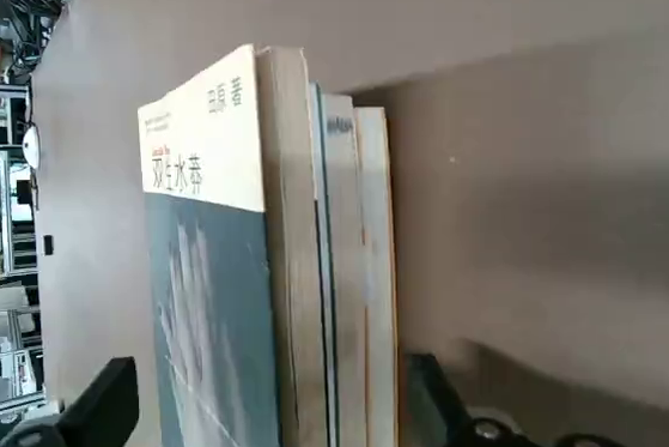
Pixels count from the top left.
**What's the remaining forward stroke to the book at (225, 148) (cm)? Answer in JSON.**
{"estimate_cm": 1.2}

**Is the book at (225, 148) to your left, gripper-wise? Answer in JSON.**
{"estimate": true}

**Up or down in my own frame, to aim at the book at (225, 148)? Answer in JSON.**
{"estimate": "up"}

